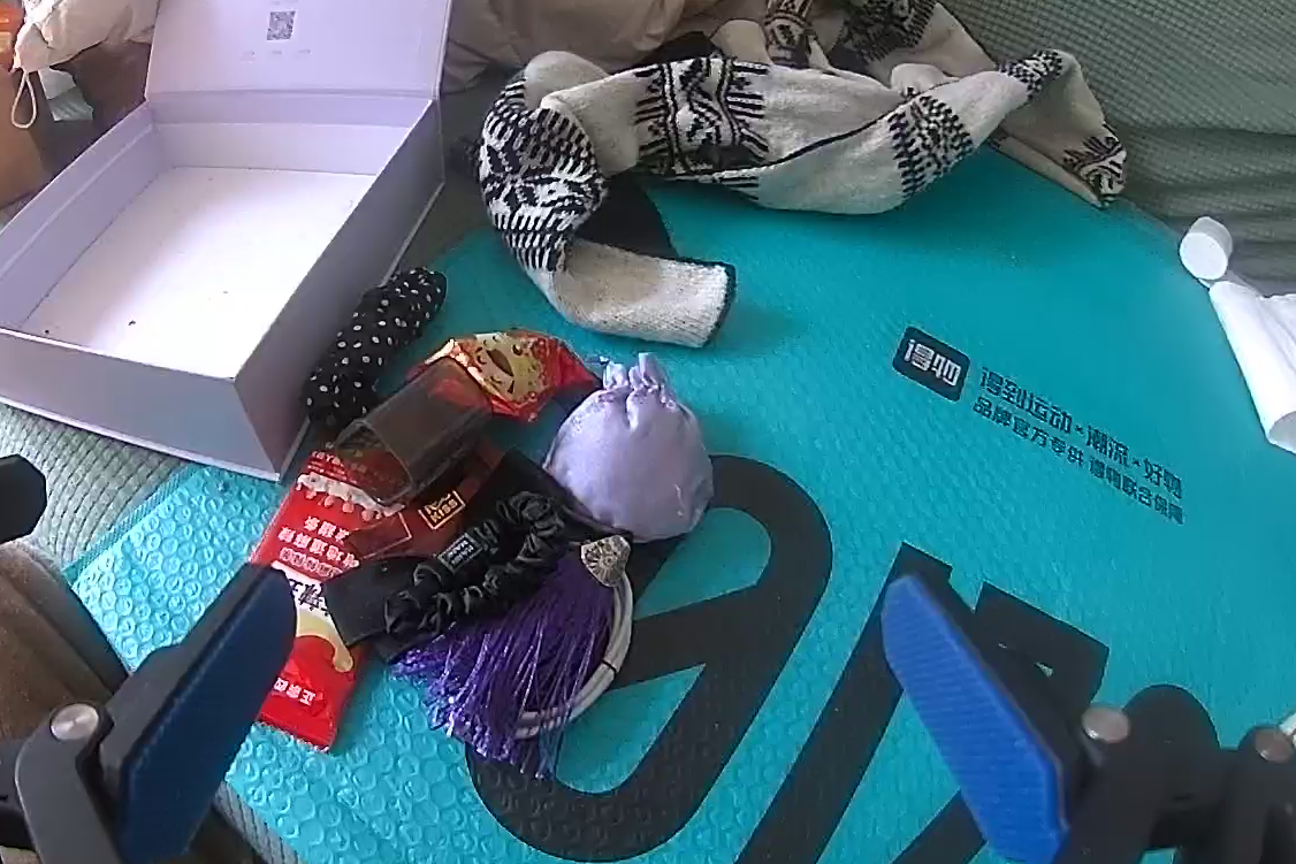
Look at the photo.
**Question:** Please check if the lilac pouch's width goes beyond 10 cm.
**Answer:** No

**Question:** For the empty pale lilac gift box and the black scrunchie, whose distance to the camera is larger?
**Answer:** The empty pale lilac gift box

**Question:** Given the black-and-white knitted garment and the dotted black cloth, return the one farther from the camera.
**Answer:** The black-and-white knitted garment

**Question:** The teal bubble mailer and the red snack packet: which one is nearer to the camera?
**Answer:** The red snack packet

